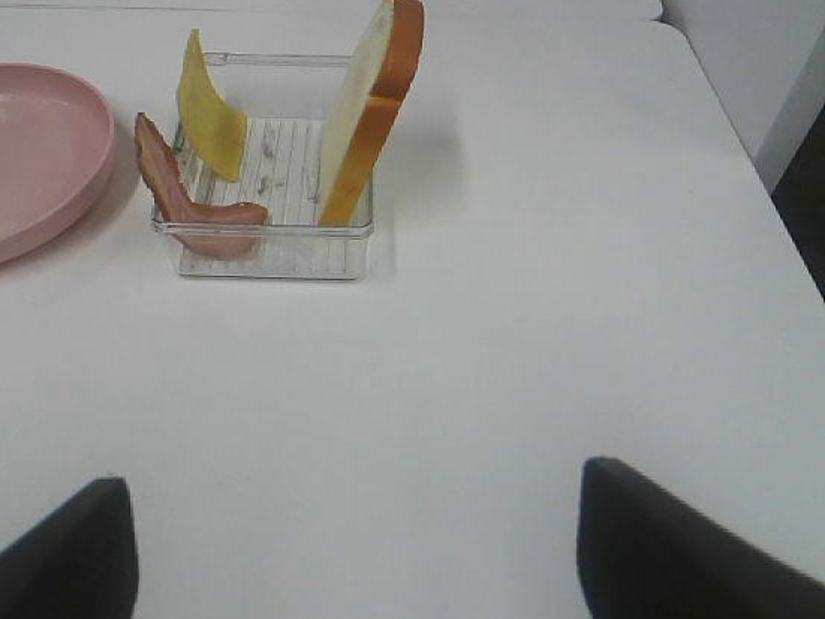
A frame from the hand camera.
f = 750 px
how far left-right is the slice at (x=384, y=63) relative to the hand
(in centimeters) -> About 2.8 cm right, I think.
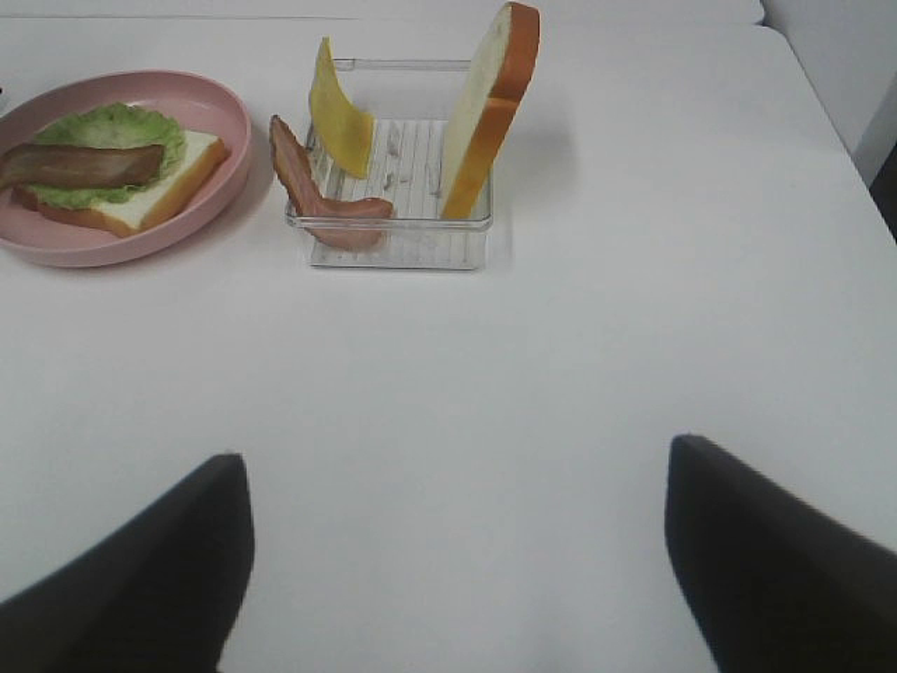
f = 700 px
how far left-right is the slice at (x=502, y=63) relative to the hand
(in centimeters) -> About 3.9 cm right, I think.
